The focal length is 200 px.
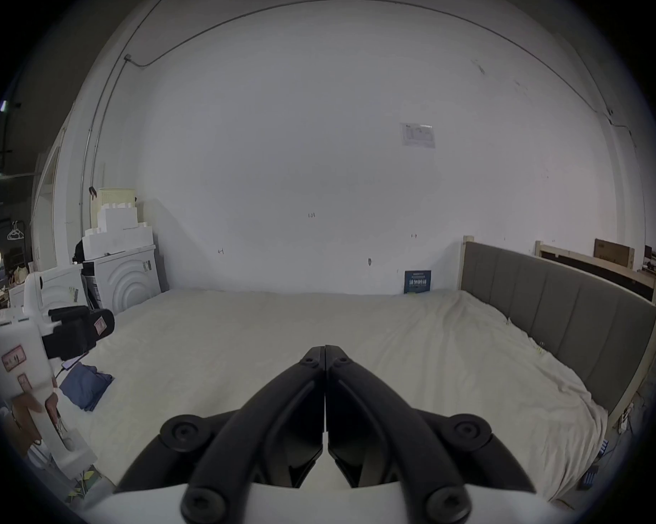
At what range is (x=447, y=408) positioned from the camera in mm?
332

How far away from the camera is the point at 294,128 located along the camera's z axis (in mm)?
1074

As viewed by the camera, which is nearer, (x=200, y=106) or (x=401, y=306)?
(x=401, y=306)

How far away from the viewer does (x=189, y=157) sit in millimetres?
1150

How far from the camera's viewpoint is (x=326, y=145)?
108.3cm

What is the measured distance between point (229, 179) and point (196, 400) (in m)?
1.245

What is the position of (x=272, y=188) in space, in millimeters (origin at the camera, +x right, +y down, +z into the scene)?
(-336, -453, 1158)

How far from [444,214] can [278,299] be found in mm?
1113

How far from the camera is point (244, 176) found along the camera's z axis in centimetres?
115.6

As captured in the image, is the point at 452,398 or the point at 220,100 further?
the point at 220,100

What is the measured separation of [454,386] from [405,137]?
1259 mm

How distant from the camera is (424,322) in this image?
0.735 meters

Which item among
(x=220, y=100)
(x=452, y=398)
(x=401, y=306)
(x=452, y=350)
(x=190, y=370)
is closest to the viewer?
(x=452, y=398)

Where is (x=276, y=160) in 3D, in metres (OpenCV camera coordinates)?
(-0.315, -0.628, 1.123)

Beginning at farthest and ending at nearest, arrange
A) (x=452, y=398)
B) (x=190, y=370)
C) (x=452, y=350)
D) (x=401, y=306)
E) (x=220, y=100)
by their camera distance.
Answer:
(x=220, y=100)
(x=401, y=306)
(x=452, y=350)
(x=190, y=370)
(x=452, y=398)

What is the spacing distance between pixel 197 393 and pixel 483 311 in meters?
1.089

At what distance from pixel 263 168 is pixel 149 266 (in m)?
1.115

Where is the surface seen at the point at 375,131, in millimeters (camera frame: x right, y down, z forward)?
(291, -784, 1040)

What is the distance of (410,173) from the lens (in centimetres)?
107.3

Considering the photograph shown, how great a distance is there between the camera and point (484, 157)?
3.226 ft

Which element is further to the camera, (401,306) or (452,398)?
(401,306)

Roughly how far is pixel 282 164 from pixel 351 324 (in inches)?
38.57

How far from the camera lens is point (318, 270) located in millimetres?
1227
